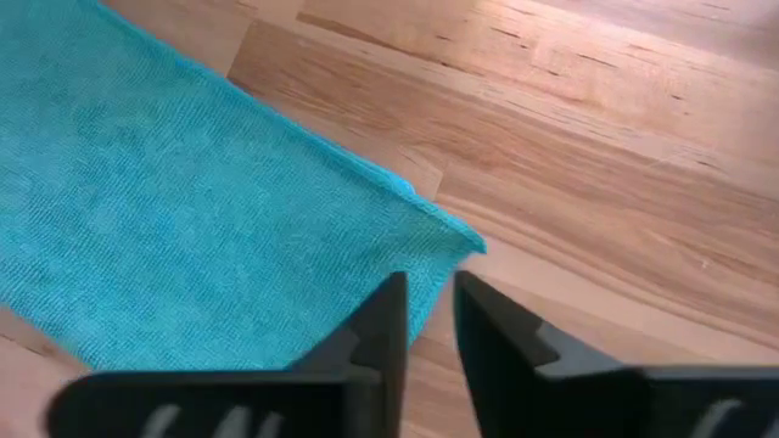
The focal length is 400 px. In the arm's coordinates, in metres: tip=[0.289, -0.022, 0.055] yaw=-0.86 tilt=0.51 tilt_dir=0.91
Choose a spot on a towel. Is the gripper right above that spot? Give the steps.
Towel: at (203, 232)
Going straight down, the gripper lands at: (438, 282)
Error right in the image ≈ -0.110 m
Error up in the image ≈ 0.023 m
Image right, in the arm's axes = (cos(yaw), sin(yaw)) = (cos(-0.86), sin(-0.86)) = (0.652, -0.758)
Image up, in the arm's axes = (-sin(yaw), cos(yaw)) = (0.758, 0.652)
Move = error right · image right + error up · image up = -0.110 · (0.652, -0.758) + 0.023 · (0.758, 0.652) = (-0.054, 0.098) m
Target = tip + move = (0.289, -0.022) + (-0.054, 0.098) = (0.235, 0.076) m
Distance to move = √((-0.054)² + 0.098²) = 0.112 m
Lined up (within 0.02 m)? 0.112 ≥ 0.02, so no
